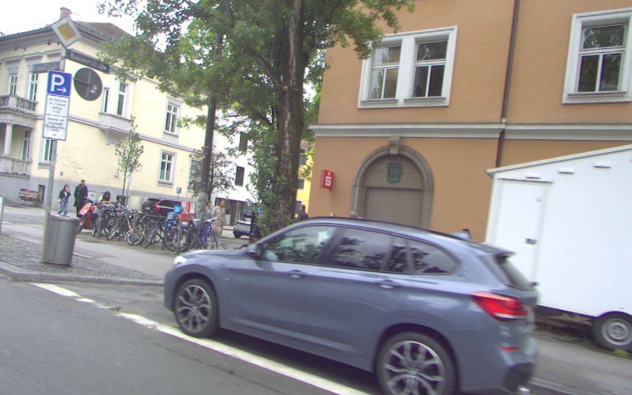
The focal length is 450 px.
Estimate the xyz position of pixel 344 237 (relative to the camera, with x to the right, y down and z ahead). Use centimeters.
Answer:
(29, 39, 451)

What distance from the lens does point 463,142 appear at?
49.3 feet

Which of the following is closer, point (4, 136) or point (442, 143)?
point (442, 143)

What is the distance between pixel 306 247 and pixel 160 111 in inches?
1201

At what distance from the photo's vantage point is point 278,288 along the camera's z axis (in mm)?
4622

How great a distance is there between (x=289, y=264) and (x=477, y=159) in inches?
457

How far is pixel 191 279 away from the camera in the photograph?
5.48 m

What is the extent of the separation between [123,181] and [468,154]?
24.6 metres

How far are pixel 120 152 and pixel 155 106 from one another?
315 inches

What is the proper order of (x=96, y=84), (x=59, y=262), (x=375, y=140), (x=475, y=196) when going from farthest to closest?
(x=375, y=140)
(x=475, y=196)
(x=96, y=84)
(x=59, y=262)

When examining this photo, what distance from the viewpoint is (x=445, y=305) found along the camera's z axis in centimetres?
385

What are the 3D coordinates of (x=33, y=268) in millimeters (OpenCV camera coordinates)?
(-4862, 1176, 7472)

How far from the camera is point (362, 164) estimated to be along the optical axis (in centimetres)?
1681

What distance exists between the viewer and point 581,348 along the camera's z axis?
6.84 m

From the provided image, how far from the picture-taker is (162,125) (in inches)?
1330

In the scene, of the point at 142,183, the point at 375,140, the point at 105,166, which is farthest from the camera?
the point at 142,183

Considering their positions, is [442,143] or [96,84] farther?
[442,143]

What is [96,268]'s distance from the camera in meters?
8.40

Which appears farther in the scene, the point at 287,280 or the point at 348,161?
the point at 348,161

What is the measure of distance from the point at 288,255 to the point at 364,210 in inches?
470

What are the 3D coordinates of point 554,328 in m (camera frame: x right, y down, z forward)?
(4.23, 2.25, 7.91)

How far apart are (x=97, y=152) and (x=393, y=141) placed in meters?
21.8

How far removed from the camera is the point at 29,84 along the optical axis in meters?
30.1
